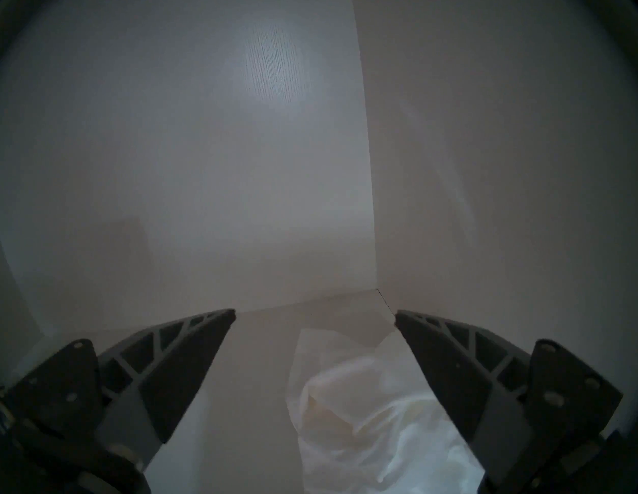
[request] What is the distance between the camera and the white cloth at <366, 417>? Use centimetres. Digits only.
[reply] 19.4
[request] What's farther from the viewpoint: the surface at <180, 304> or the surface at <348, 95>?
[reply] surface at <180, 304>
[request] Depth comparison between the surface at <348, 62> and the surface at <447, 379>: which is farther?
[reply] surface at <348, 62>
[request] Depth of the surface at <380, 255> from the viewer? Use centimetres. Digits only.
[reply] 50.3
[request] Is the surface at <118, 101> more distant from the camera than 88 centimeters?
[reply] no
